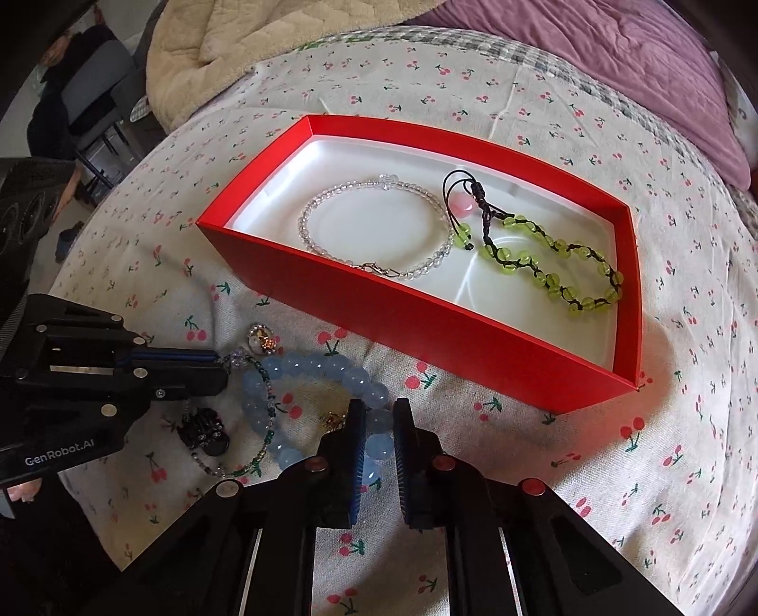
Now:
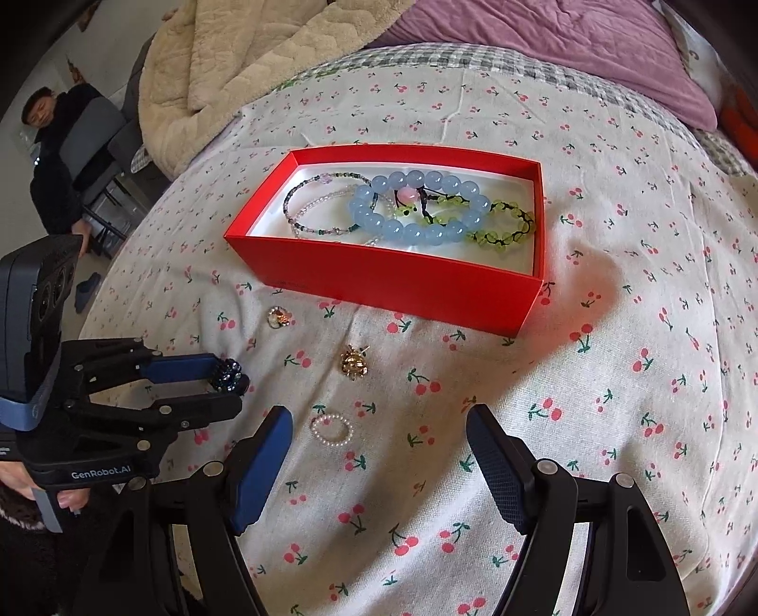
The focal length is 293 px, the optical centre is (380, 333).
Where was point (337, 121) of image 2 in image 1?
[365, 91]
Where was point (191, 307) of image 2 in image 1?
[153, 300]
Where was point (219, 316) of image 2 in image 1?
[187, 321]
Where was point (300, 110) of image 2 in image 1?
[322, 74]
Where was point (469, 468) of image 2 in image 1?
hidden
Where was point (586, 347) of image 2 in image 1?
[634, 446]
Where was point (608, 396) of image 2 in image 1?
[634, 490]
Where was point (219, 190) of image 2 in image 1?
[211, 152]
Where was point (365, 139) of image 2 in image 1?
[397, 117]
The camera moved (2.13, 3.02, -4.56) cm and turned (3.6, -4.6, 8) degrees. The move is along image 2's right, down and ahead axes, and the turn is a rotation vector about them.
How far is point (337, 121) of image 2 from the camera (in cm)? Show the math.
In image 1: (365, 91)
Lens distortion: too large to triangulate
Depth by eye ≈ 26.7 cm
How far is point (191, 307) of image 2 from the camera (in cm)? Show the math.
In image 1: (153, 300)
Lens distortion: too large to triangulate
Depth by eye ≈ 21.0 cm
